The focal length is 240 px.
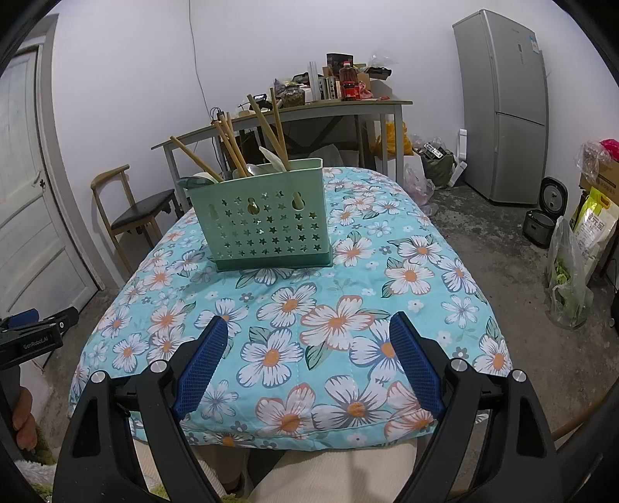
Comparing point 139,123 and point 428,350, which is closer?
point 428,350

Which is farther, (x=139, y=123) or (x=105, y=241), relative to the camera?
(x=139, y=123)

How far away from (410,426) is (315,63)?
1.57 meters

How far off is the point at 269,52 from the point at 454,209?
2090 mm

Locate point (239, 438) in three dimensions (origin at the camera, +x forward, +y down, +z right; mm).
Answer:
(177, 181, -66)

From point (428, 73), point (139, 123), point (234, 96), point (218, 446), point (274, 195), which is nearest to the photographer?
point (218, 446)

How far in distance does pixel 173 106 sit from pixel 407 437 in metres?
2.38

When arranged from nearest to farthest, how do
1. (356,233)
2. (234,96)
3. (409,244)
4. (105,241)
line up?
(409,244) < (356,233) < (105,241) < (234,96)

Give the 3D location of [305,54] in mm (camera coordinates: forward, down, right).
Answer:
(1562, -1797, -12)

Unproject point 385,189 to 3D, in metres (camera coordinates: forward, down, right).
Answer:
(0.525, -0.155, 0.187)

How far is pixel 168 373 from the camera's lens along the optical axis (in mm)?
65

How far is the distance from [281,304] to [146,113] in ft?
6.35

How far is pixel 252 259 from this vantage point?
34.7 cm

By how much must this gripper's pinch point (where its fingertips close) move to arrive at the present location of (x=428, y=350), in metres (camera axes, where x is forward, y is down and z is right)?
(-0.052, 0.000, 0.046)

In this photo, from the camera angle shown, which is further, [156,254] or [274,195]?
[156,254]

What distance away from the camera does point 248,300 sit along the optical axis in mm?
295

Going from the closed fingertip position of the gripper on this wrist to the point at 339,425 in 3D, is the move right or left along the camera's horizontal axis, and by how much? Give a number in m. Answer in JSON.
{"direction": "right", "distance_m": 0.027}

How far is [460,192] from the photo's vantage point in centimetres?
170.3

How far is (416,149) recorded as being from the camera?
1.71 meters

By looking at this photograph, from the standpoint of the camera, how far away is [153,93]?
1286 mm

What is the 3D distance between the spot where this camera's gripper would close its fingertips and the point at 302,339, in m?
0.12

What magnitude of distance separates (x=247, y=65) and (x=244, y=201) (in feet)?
7.46

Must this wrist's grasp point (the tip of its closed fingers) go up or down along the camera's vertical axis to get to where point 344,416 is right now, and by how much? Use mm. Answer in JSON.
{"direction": "down", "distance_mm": 101}

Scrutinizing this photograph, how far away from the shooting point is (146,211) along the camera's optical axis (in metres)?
1.05

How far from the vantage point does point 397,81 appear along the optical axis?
159.2cm

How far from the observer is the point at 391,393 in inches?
6.85

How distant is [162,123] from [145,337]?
6.417 feet
